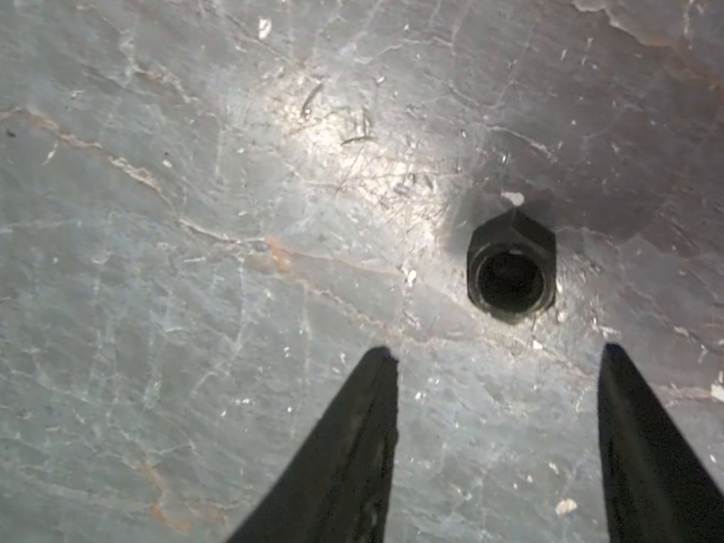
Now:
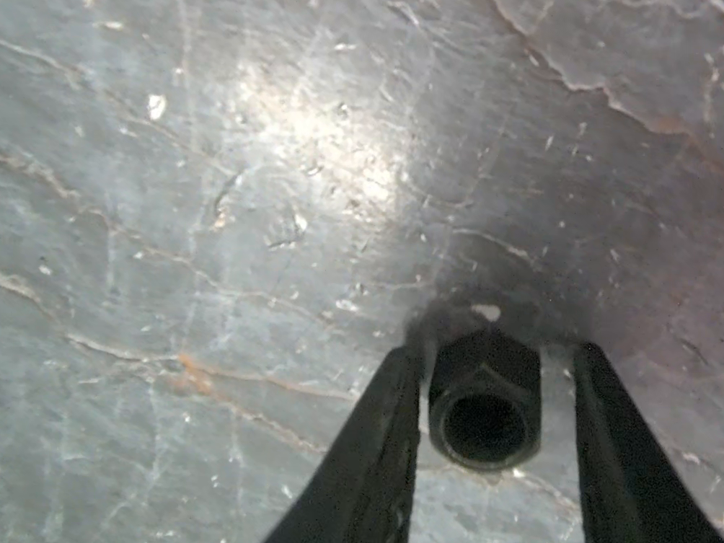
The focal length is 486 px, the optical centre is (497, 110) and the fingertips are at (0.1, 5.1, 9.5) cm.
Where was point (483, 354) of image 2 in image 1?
[510, 222]
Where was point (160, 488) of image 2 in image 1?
[241, 358]
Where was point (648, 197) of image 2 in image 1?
[641, 99]
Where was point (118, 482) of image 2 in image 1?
[208, 352]
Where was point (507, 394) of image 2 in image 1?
[530, 252]
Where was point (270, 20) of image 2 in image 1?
out of view
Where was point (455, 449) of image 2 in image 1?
[487, 300]
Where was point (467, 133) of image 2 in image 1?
[500, 47]
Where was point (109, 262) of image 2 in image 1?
[218, 157]
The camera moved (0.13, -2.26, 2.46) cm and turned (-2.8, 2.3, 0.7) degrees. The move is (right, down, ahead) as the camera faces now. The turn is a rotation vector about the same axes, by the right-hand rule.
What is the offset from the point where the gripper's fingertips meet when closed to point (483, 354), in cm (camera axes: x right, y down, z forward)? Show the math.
Same point in image 1: (510, 222)
Lens distortion: small
Corrected for the turn = (510, 222) rotated by (2.8, -2.3, -0.7) degrees = (492, 197)
Disparity in y = 197 - 354 = -157 px
Pixels from centre = 197 - 110 = 87 px
Depth = (focal length * move down - pixels from centre * move ahead) / disparity = (486 * (-2.26) - 87 * 2.46) / (-157) = (-1098.36 - 214.02) / (-157) = -1312.38 / (-157) = 8.4 cm
Right of the camera ~ -0.2 cm
Down from the camera ~ 3.9 cm
From the fingertips = (right, down, depth) - fingertips = (-0.2, 3.9, 8.4) - (0.1, 5.1, 9.5) = (-0.3, -1.2, -1.1) cm
Between the fingers? maybe
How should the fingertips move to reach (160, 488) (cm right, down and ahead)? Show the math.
Same point in image 1: (241, 358)
Lens distortion: small
Corrected for the turn = (241, 358) rotated by (2.8, -2.3, -0.7) degrees = (225, 337)
Disparity in y = 337 - 488 = -151 px
Pixels from centre = 337 - 110 = 227 px
Depth = (focal length * move down - pixels from centre * move ahead) / disparity = (486 * (-2.26) - 227 * 2.46) / (-151) = (-1098.36 - 558.42) / (-151) = -1656.78 / (-151) = 11.0 cm
Right of the camera ~ -7.7 cm
Down from the camera ~ 8.0 cm
From the fingertips = (right, down, depth) - fingertips = (-7.7, 8.0, 11.0) - (0.1, 5.1, 9.5) = (-7.8, 2.9, 1.5) cm
Between the fingers? no
